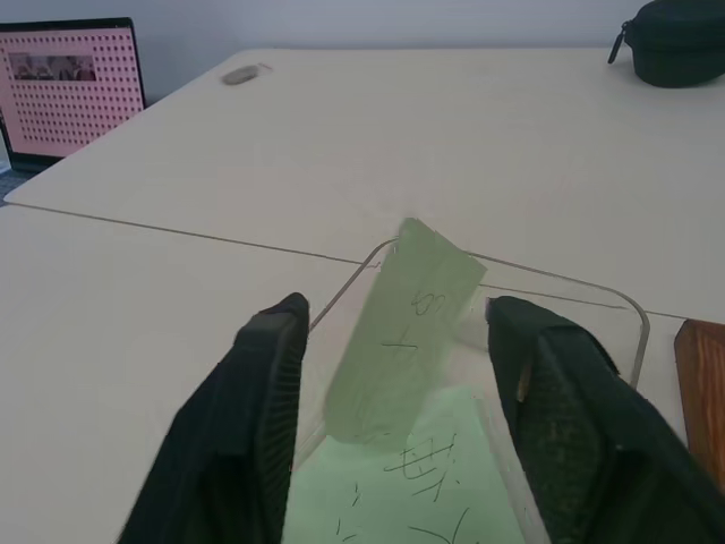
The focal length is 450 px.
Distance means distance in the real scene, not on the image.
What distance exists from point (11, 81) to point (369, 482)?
92.0cm

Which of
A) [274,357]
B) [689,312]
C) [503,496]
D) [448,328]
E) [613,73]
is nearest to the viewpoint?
[274,357]

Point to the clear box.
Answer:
(627, 312)

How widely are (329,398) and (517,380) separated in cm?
8.8

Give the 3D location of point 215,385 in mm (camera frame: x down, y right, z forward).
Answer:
(17, -22, 68)

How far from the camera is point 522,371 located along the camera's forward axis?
0.08 metres

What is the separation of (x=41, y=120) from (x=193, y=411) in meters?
0.92

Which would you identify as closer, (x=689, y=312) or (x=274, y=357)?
(x=274, y=357)

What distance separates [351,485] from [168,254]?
210 millimetres

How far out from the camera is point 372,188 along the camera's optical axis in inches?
13.44

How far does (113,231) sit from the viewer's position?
33.4cm

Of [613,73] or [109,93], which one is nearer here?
[613,73]

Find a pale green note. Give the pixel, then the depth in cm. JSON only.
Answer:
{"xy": [408, 329], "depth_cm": 16.9}

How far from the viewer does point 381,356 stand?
0.16 m

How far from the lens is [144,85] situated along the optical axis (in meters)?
0.74

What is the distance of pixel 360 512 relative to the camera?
160 mm

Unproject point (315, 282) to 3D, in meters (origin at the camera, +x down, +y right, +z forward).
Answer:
(0.004, -0.029, 0.264)

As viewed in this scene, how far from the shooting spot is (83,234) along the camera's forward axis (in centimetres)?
33.8

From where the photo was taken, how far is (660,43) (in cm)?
38.2
